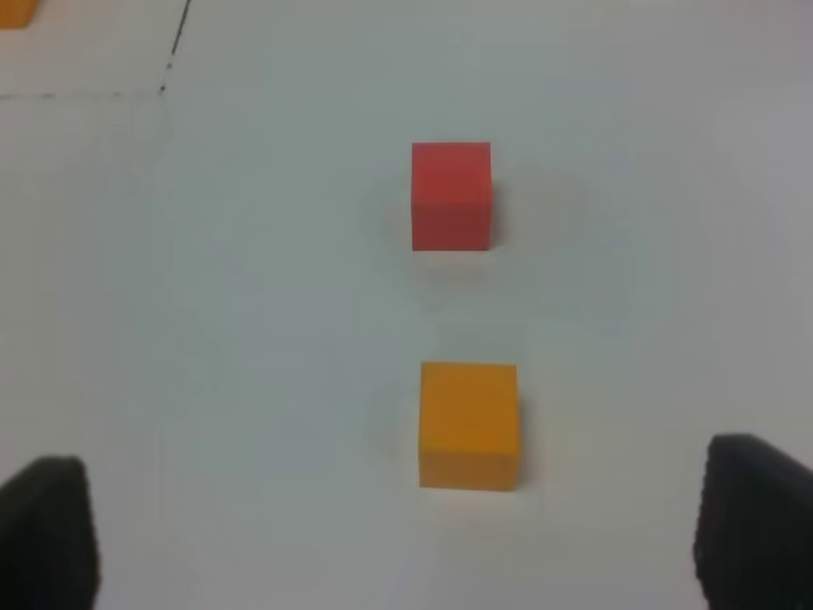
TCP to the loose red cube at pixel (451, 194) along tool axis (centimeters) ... 30.1
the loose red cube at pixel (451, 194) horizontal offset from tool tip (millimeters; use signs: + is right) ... 44
